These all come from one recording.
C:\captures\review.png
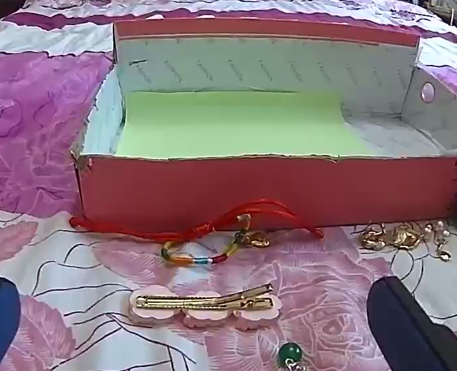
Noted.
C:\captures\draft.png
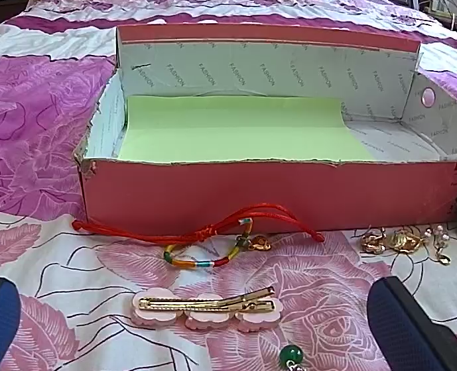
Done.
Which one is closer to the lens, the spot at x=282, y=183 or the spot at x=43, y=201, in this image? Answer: the spot at x=282, y=183
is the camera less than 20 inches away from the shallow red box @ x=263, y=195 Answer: yes
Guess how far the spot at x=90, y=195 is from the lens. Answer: 7.8 inches
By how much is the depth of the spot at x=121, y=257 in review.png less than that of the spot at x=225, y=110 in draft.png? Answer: 5.9 inches
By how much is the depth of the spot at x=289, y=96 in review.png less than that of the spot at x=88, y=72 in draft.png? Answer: 2.4 inches
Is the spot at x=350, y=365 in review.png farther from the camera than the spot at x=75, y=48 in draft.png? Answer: no
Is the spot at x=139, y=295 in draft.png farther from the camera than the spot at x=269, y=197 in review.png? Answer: no
